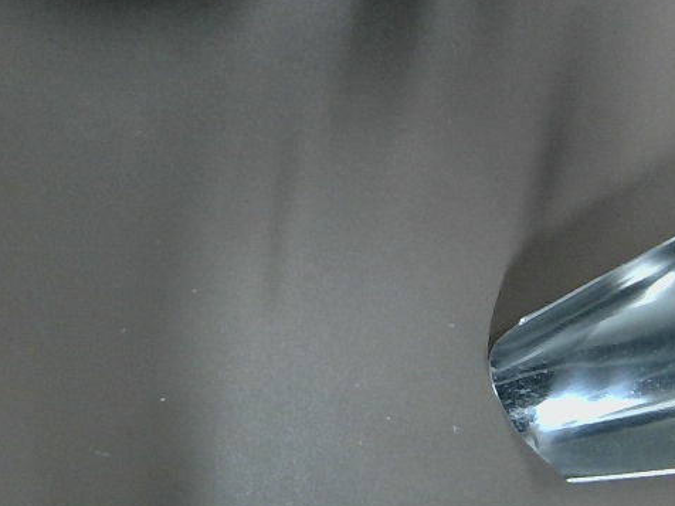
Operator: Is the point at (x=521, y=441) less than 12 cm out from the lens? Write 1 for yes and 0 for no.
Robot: 0
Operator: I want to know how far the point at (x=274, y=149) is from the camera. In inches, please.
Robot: 9.4 in
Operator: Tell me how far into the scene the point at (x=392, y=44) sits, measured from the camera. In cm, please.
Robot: 23.5 cm
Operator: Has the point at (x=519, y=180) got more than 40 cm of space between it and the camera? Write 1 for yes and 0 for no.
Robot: 0
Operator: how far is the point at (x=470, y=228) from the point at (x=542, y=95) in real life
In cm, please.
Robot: 5.5 cm
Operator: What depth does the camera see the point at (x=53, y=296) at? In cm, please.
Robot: 24.5 cm
